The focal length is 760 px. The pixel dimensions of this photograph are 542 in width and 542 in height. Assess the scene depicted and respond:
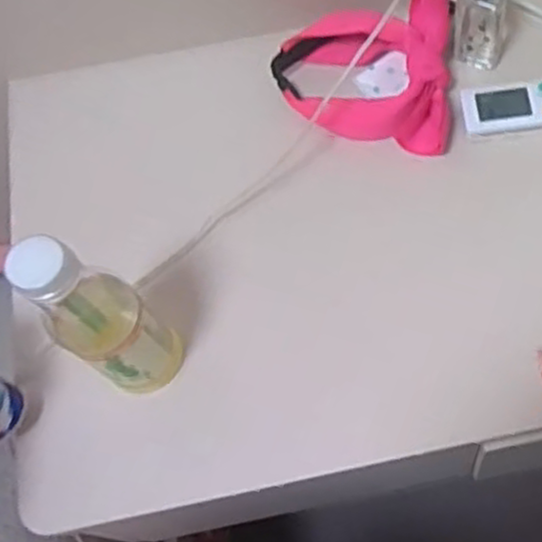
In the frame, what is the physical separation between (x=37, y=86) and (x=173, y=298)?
10.60 inches

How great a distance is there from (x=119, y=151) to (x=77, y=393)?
0.285 m

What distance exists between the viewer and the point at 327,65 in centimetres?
77.6

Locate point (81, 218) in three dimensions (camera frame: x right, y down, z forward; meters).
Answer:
(-0.191, -0.053, 0.846)

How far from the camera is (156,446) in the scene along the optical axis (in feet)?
2.244

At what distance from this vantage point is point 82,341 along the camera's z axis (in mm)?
592

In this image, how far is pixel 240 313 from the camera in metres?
0.711

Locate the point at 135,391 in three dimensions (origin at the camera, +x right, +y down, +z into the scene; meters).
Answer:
(-0.112, 0.105, 0.677)

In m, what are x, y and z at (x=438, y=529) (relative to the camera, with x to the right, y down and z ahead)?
(0.280, 0.435, 1.224)

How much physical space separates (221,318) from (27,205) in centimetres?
25.1

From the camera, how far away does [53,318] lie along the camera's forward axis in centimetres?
59.5

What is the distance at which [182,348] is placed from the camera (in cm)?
68.8

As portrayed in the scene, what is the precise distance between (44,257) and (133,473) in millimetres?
249

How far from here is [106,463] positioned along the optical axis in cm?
67.0

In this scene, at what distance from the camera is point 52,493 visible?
0.656 meters

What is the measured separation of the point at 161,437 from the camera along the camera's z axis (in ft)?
2.247

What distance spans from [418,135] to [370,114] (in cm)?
5.0

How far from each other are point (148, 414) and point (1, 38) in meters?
0.567
